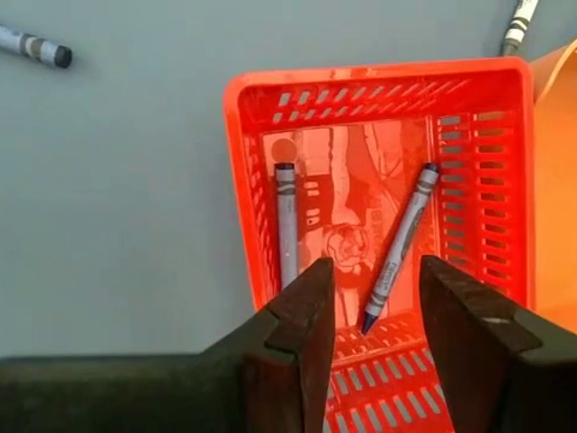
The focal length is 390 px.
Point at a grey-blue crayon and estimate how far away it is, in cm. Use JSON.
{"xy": [429, 173], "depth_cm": 19.3}
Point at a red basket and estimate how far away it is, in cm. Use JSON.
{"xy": [357, 122], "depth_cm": 18.7}
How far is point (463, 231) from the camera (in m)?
0.19
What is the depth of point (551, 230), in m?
0.23
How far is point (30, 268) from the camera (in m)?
0.16
